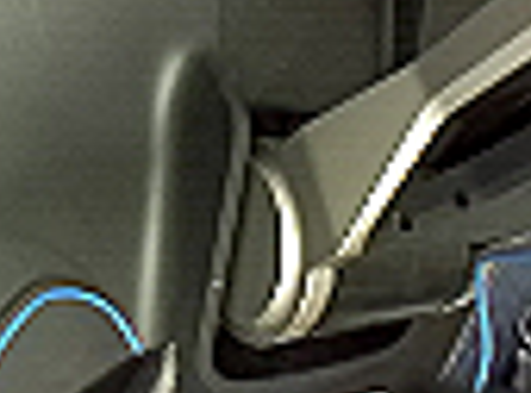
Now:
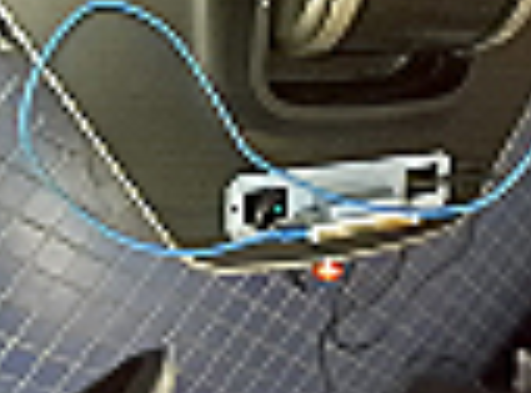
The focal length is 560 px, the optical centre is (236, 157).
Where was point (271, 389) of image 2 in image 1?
out of view
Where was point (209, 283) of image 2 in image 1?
out of view
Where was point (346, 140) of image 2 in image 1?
out of view
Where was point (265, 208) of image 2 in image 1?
out of view
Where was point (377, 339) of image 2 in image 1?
out of view
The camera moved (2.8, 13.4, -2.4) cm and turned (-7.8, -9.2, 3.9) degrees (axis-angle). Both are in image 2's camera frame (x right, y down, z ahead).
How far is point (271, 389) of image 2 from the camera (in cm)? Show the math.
In image 1: out of view, so can't triangulate
Depth ~ 101.1 cm
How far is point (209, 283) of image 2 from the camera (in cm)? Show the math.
In image 1: out of view, so can't triangulate
Depth ~ 87.2 cm
